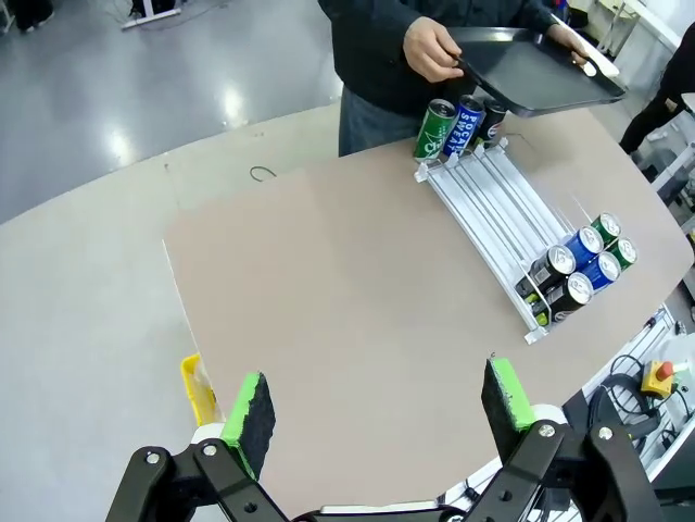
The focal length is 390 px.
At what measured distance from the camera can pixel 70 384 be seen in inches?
50.05

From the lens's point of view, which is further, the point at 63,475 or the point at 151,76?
the point at 151,76

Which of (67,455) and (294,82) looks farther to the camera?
(294,82)

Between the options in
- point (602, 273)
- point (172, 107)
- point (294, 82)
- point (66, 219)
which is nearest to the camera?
point (602, 273)

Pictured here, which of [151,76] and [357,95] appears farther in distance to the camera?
[151,76]

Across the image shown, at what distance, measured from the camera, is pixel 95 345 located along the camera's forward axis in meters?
1.359

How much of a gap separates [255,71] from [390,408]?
2.283 m

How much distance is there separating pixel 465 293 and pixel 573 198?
401 mm

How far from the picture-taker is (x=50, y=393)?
1233 mm

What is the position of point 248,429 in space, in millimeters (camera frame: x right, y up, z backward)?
(-34, -48, -117)

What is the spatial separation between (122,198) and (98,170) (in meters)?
0.286

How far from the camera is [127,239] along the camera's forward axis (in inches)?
61.94

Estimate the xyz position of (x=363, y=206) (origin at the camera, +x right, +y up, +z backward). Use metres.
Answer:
(0.016, 0.132, -0.700)

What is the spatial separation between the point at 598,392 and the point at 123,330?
1.646 meters

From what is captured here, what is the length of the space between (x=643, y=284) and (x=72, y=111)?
2904 mm

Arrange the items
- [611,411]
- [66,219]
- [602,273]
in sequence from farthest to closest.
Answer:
1. [66,219]
2. [611,411]
3. [602,273]

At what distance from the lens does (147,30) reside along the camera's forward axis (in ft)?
7.498

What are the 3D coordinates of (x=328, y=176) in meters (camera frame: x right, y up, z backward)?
(-0.049, 0.192, -0.717)

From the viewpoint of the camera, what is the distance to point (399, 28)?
511mm

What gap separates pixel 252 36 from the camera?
7.657 feet

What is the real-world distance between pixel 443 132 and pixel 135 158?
1743mm

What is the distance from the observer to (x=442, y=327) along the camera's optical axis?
2.039 feet

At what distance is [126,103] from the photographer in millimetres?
1925
